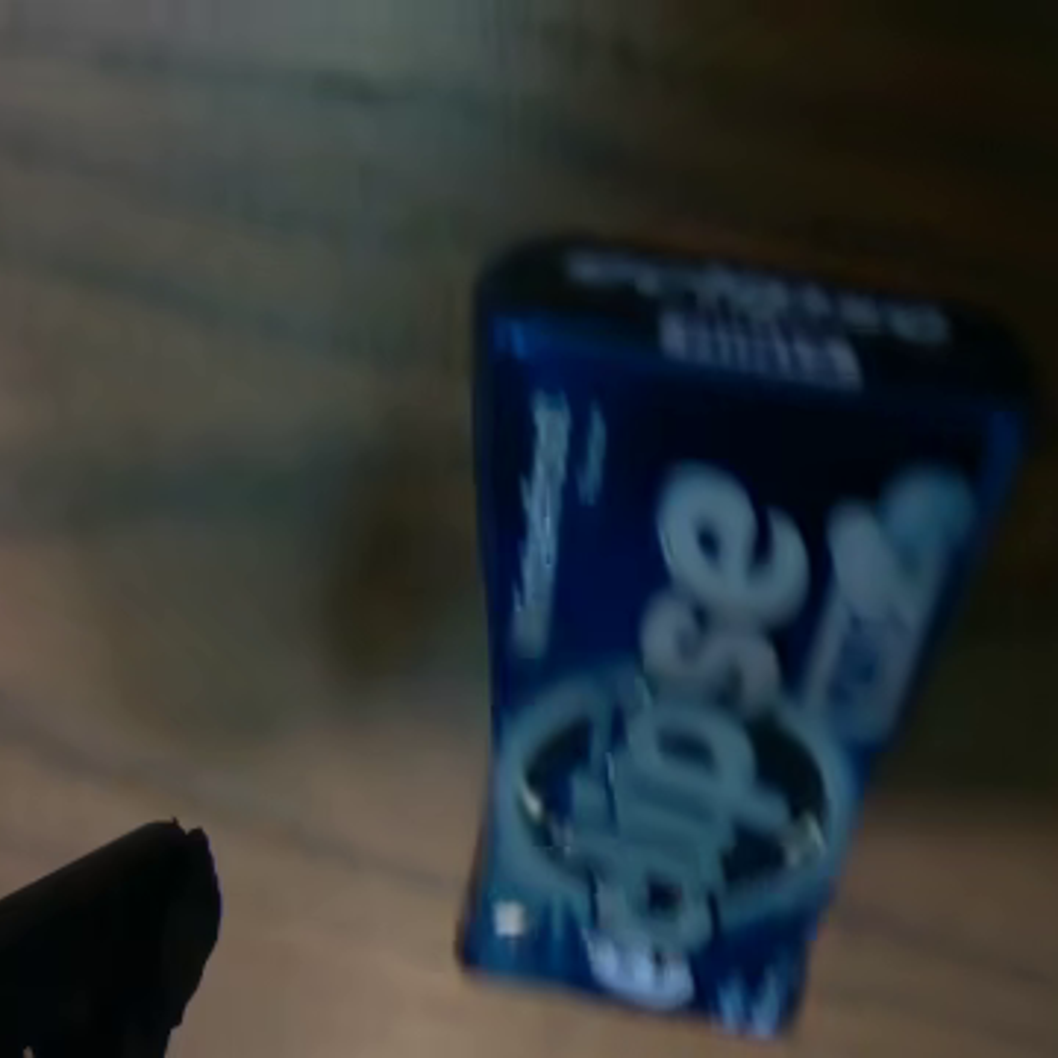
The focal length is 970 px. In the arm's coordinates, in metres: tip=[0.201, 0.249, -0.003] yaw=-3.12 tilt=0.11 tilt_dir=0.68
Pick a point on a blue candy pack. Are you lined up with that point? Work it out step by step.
Blue candy pack: pixel (736, 733)
Where the gripper would land: (673, 833)
Gap right in the image ≈ 0.005 m
Gap up in the image ≈ 0.019 m
Image right, in the arm's axes = (cos(yaw), sin(yaw)) = (cos(-3.12), sin(-3.12)) = (-1.000, -0.022)
Image up, in the arm's axes = (-sin(yaw), cos(yaw)) = (0.022, -1.000)
Move = gap right × image right + gap up × image up = 0.005 × (-1.000, -0.022) + 0.019 × (0.022, -1.000) = (-0.005, -0.019) m
Goal = tip + move = (0.201, 0.249) + (-0.005, -0.019) = (0.196, 0.230) m
Length of the move = √((-0.005)² + (-0.019)²) = 0.01965 m
Lined up (within 0.02 m)? 0.01965 < 0.02, so yes
